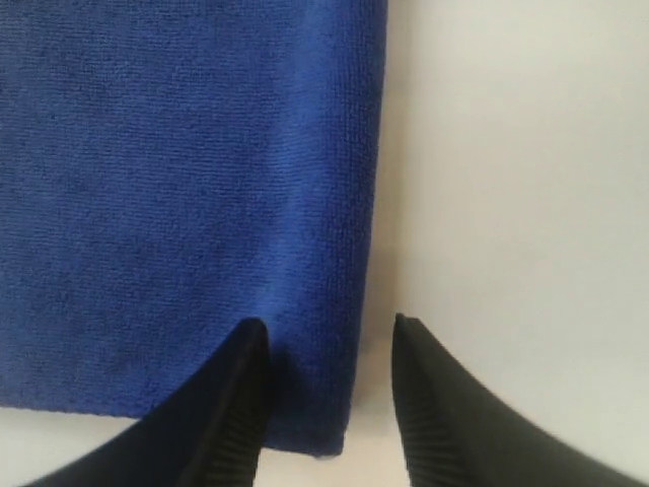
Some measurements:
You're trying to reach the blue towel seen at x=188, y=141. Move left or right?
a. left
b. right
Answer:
a
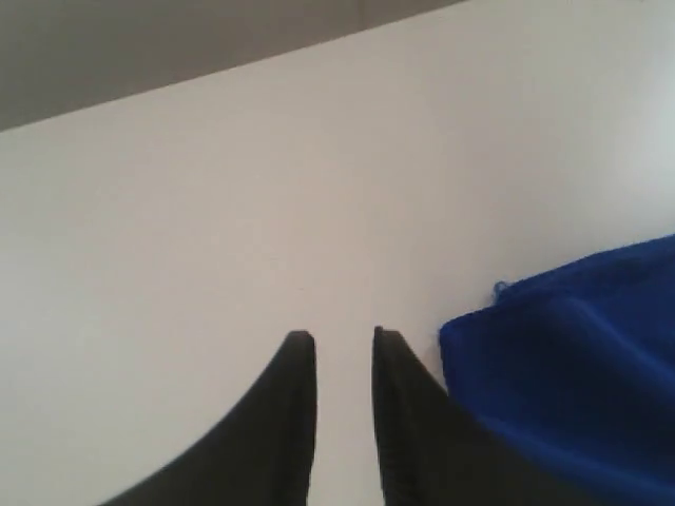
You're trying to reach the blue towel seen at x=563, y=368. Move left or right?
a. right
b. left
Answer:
a
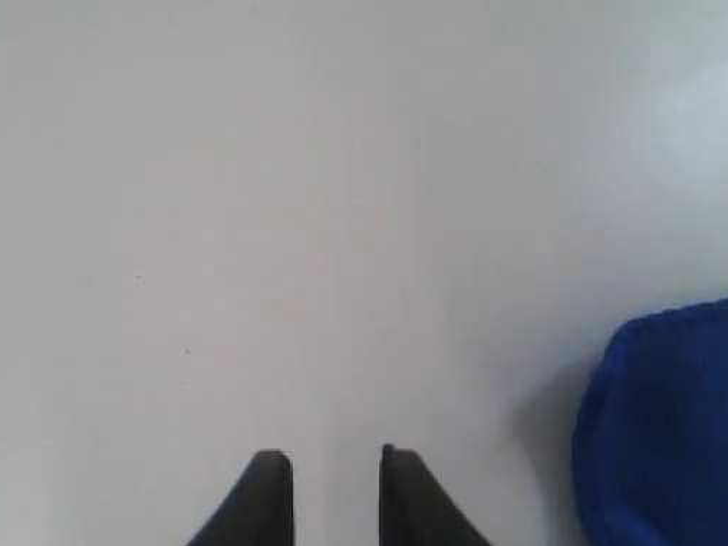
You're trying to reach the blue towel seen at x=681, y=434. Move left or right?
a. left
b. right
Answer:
b
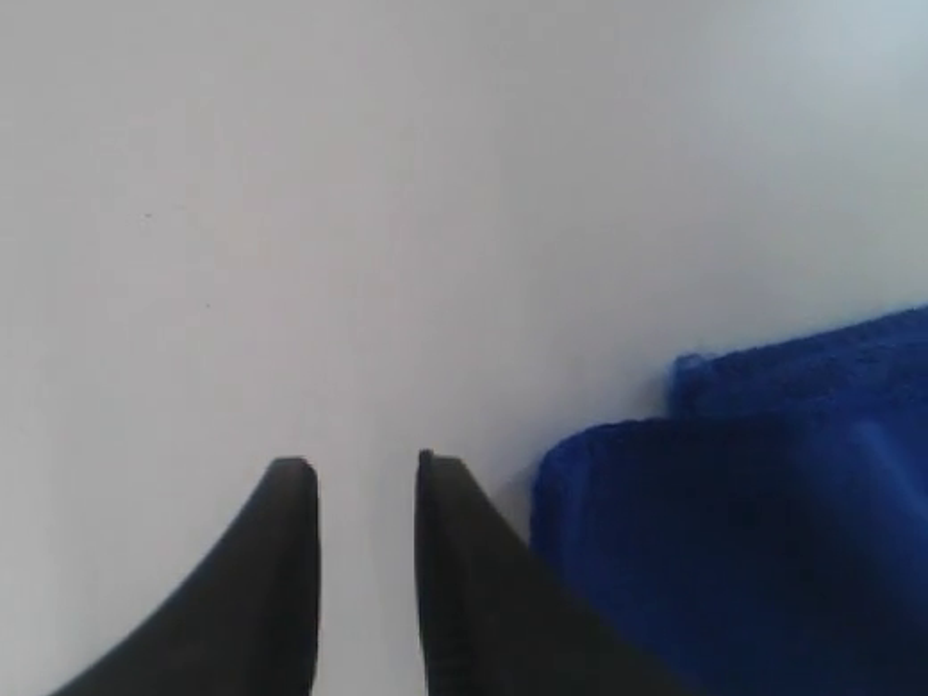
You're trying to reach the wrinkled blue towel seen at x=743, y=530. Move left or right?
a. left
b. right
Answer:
b
